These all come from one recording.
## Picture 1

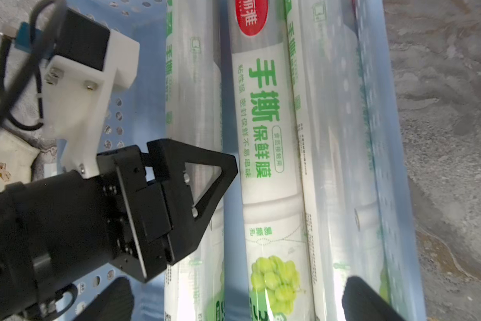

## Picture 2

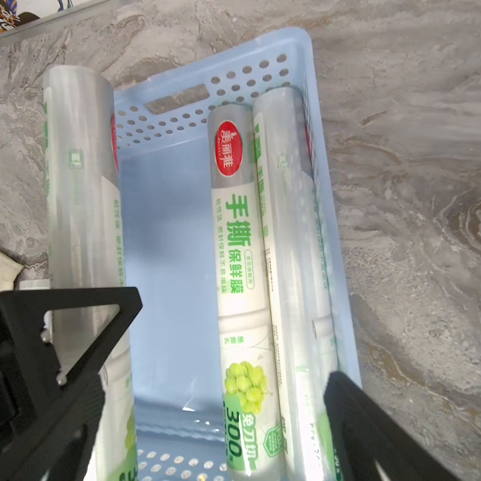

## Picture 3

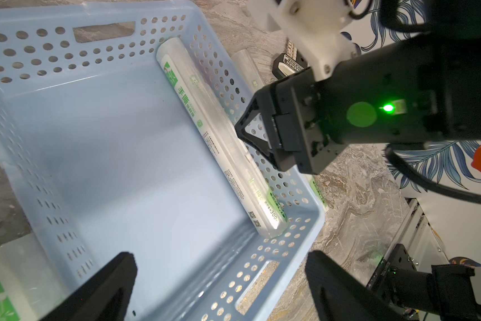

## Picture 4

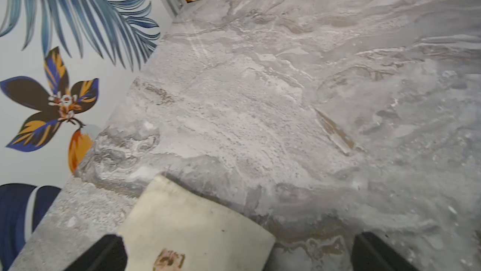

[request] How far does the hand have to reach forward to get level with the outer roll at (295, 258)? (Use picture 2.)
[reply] Around 12.7 cm.
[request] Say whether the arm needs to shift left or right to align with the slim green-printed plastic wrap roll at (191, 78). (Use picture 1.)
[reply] Left.
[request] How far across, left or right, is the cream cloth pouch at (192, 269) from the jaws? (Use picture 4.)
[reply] Left by 3.2 cm.
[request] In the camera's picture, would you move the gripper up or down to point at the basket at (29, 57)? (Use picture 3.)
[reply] Up.
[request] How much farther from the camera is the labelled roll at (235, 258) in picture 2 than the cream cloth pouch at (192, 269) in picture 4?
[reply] 6.5 cm.
